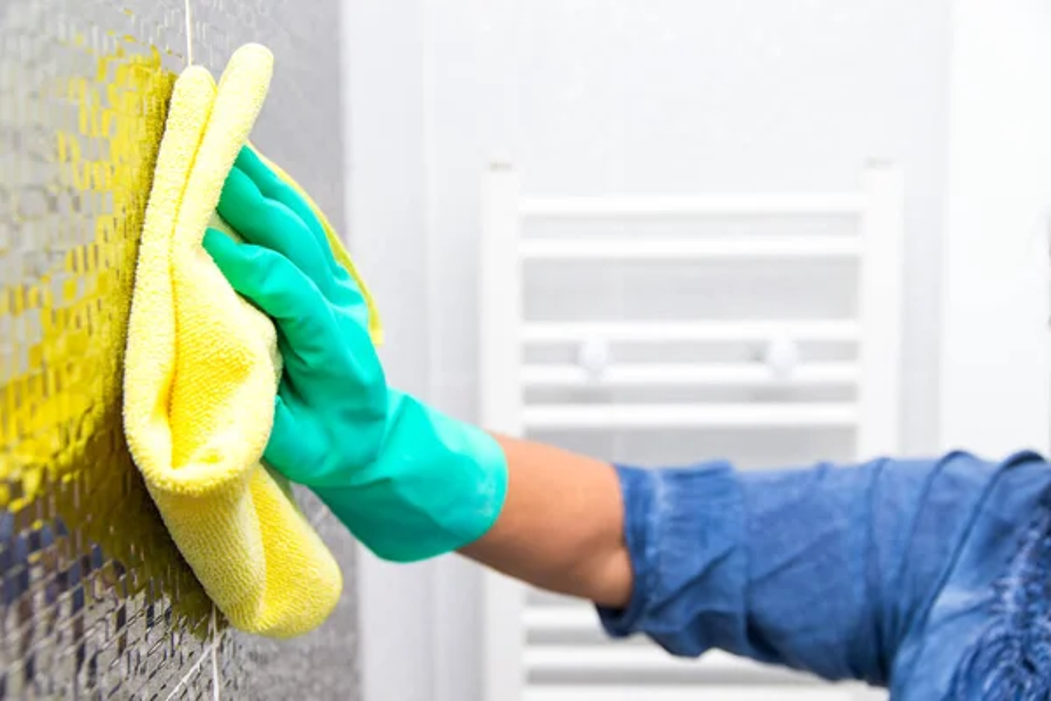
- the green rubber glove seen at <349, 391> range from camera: 93.7 cm.
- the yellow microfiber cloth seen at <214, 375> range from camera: 81.2 cm.
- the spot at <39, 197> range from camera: 75.5 cm.
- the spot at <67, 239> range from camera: 77.5 cm.
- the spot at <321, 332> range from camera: 89.9 cm.
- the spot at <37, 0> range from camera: 75.5 cm.
